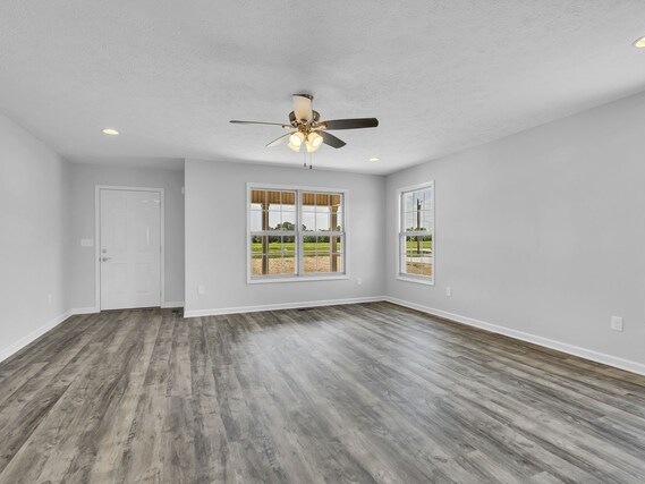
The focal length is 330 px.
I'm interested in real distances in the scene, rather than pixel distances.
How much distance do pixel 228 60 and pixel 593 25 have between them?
236 centimetres

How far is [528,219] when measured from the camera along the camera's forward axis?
3.96 m

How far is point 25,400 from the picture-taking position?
96.7 inches

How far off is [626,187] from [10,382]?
226 inches

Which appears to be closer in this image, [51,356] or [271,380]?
[271,380]

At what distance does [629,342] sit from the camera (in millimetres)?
3066

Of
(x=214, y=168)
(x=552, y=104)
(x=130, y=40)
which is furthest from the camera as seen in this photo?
(x=214, y=168)

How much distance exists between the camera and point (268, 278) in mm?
5767

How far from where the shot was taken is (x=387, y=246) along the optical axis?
6611 mm

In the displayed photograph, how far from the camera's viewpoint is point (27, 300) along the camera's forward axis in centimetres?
381

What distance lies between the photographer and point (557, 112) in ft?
11.3

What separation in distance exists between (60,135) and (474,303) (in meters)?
5.82

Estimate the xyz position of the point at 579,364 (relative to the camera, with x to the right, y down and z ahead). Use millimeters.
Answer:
(2490, 1185, 3223)

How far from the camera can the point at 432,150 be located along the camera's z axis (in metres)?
4.81

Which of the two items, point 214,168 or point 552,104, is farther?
point 214,168

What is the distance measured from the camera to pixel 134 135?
4007mm

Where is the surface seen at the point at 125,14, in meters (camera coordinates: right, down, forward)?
(-1.14, -1.31, 1.88)

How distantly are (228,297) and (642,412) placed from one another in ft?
16.0

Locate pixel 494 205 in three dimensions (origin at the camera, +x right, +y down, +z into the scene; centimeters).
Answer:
(228, -48, 439)

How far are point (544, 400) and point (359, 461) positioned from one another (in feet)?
5.29

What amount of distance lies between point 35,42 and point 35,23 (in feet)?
0.80

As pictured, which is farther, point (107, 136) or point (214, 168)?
point (214, 168)

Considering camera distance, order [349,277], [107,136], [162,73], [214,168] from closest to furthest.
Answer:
[162,73] → [107,136] → [214,168] → [349,277]
